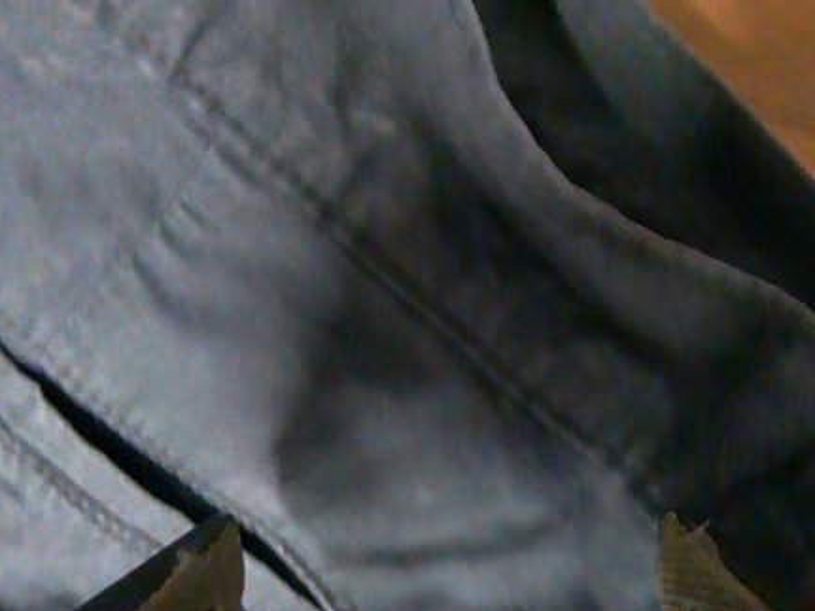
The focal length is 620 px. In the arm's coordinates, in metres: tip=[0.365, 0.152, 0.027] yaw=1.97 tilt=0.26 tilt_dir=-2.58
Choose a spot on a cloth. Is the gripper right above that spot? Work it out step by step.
Cloth: at (373, 275)
Where the gripper would land: (454, 464)
Offset right in the picture ≈ -0.017 m
Offset up in the picture ≈ 0.041 m
Picture right, in the arm's axes = (cos(yaw), sin(yaw)) = (cos(1.97), sin(1.97)) = (-0.389, 0.921)
Picture up, in the arm's axes = (-sin(yaw), cos(yaw)) = (-0.921, -0.389)
Move = offset right × picture right + offset up × picture up = -0.017 × (-0.389, 0.921) + 0.041 × (-0.921, -0.389) = (-0.031, -0.032) m
Goal = tip + move = (0.365, 0.152) + (-0.031, -0.032) = (0.334, 0.120) m
Distance to move = √((-0.031)² + (-0.032)²) = 0.045 m
Lined up (within 0.02 m)? 0.045 ≥ 0.02, so no
